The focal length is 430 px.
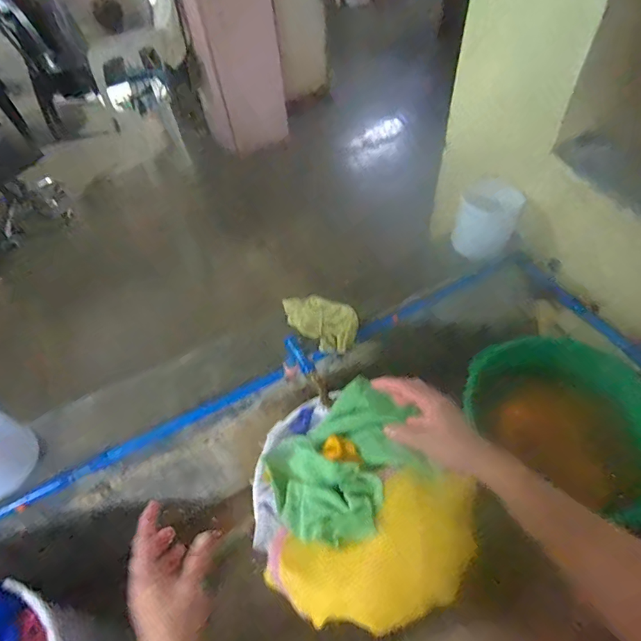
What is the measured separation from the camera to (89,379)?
2.496 meters

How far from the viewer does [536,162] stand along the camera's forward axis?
108.5cm

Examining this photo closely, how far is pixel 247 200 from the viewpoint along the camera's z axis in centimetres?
282.2

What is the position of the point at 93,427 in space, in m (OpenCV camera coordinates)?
(-0.501, 0.238, 0.956)

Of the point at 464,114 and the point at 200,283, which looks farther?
the point at 200,283

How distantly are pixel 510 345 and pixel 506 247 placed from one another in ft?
0.873

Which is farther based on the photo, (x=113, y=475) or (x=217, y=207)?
(x=217, y=207)

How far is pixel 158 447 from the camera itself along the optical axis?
1055mm

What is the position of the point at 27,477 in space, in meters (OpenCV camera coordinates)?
(-0.591, 0.318, 0.872)

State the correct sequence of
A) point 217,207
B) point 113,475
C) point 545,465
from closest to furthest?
point 113,475 < point 545,465 < point 217,207

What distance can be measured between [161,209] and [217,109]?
699 mm

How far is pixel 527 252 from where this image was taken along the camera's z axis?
45.50 inches

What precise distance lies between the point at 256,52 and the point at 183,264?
129.7 cm

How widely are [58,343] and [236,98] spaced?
1.769 metres

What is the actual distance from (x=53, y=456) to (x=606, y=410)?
1.306m

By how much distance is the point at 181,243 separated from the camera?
2.688 meters

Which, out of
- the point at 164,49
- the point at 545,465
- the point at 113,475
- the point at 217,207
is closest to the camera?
the point at 113,475

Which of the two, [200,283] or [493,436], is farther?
[200,283]

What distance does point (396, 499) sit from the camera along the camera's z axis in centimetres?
89.2

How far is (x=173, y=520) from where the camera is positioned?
1197mm

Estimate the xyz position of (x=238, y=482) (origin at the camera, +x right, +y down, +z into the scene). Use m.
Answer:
(-0.245, 0.487, 1.293)

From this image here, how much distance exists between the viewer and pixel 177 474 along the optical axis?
117.8 centimetres

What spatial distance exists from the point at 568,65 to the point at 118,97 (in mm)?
2249
